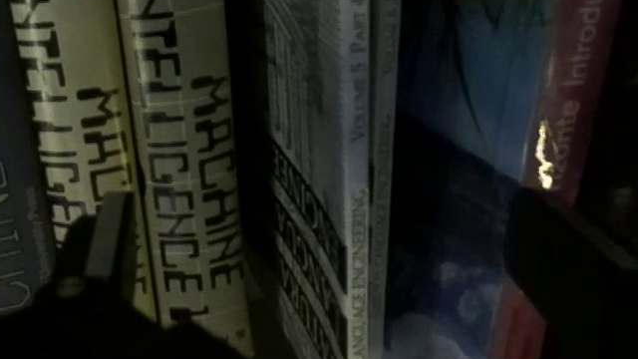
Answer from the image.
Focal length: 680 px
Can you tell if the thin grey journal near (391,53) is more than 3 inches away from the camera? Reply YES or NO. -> YES
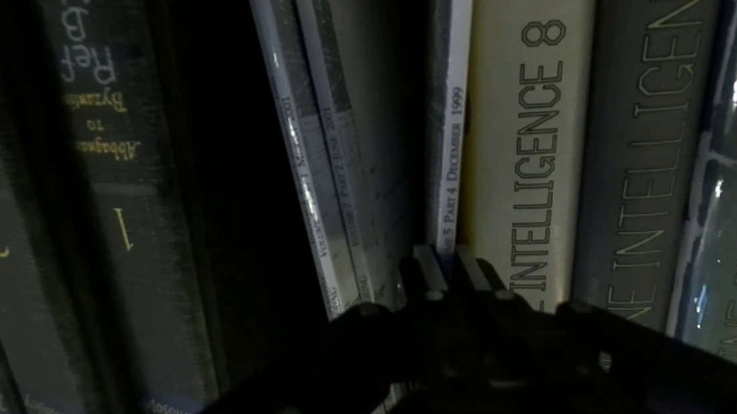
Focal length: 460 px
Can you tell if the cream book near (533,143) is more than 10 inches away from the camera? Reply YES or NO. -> NO
